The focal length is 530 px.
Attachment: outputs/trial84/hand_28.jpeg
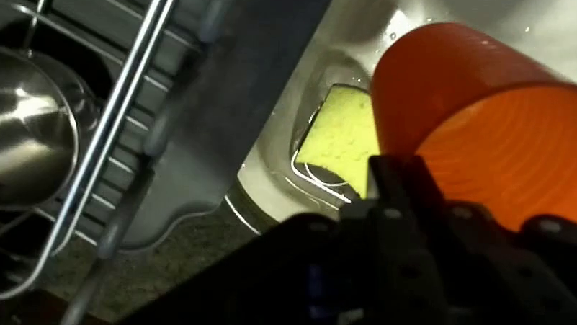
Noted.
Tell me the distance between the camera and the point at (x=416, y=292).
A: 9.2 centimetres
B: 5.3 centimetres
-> A
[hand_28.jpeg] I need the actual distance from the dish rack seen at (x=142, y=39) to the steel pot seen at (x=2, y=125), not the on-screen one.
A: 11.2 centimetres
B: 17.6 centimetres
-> A
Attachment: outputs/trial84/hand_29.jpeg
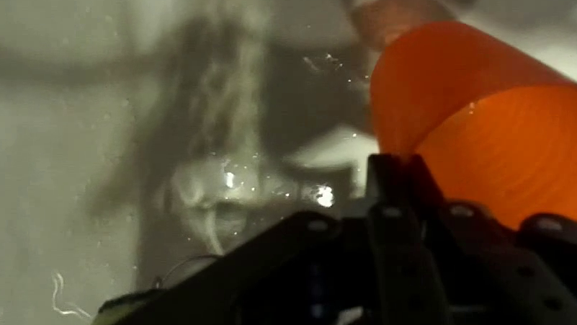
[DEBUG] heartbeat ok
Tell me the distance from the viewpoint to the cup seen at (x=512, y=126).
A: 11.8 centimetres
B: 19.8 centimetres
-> B
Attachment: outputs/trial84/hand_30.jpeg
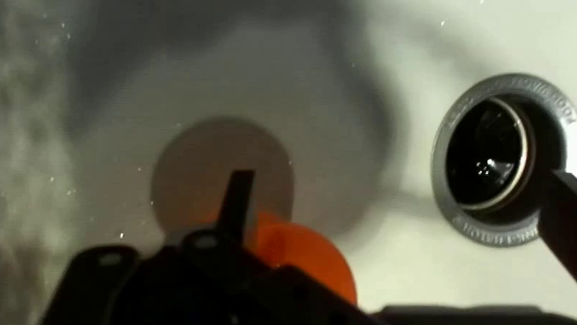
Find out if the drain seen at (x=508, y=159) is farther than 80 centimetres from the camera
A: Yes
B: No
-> B
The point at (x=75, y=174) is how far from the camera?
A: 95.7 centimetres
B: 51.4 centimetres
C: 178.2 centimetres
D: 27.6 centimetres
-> D
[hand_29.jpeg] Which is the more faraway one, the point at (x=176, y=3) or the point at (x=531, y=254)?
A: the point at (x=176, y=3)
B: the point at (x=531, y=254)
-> A
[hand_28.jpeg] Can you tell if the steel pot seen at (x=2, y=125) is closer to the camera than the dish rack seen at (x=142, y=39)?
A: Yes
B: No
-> B
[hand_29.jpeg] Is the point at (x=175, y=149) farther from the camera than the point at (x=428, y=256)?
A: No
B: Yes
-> B
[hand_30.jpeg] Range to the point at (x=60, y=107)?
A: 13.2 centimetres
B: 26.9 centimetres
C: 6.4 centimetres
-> B
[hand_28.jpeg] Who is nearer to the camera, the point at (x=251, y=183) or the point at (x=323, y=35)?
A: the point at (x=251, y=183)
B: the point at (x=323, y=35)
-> A
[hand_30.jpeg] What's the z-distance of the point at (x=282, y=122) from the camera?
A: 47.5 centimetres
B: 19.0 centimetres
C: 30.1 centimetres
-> C
